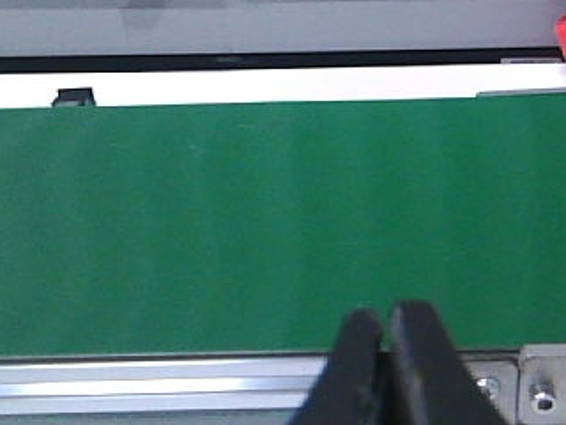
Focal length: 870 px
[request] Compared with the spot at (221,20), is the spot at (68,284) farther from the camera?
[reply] no
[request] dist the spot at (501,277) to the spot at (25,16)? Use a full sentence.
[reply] Taking depth into account, the spot at (501,277) and the spot at (25,16) are 0.407 metres apart.
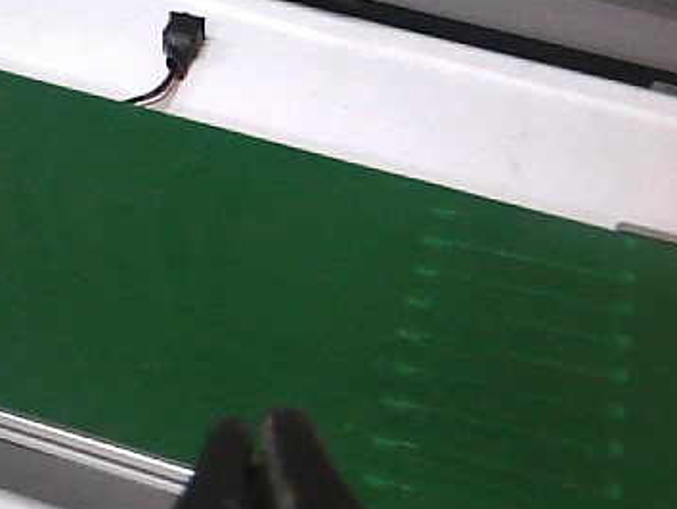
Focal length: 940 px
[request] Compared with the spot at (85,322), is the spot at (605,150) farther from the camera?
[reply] yes
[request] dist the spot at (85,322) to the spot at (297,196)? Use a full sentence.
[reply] Taking depth into account, the spot at (85,322) and the spot at (297,196) are 0.099 metres apart.
